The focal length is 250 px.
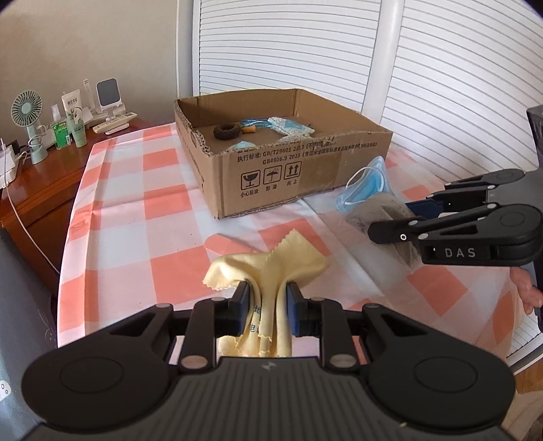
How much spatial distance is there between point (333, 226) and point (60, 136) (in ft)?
2.381

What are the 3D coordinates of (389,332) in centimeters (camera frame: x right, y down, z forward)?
(3.9, 3.4, 7.0)

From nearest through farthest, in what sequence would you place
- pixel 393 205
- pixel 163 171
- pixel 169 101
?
pixel 393 205
pixel 163 171
pixel 169 101

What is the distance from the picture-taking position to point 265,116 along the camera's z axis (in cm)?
46.5

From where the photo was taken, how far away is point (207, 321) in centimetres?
8.3

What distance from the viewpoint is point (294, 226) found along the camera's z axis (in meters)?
0.266

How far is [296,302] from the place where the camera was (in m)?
0.110

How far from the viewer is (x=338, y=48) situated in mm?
497

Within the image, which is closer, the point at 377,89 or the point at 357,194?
the point at 357,194

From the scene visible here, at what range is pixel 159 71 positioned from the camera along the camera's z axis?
2.615 feet

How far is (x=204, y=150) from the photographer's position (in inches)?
8.47

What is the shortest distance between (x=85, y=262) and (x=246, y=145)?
212 mm

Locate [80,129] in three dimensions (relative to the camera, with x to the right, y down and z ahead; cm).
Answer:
(-48.8, -25.5, 48.4)

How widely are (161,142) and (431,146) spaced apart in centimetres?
54.5

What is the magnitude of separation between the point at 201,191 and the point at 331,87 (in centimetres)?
49.5

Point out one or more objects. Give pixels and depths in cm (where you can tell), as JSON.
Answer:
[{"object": "box", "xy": [281, 173], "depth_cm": 25.6}, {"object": "grey cloth", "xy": [377, 211], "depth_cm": 20.6}, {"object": "wooden nightstand", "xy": [40, 176]}, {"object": "yellow cloth", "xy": [271, 267], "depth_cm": 16.5}]

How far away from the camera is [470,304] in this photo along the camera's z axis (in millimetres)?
191

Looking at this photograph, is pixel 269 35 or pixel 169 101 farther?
pixel 169 101
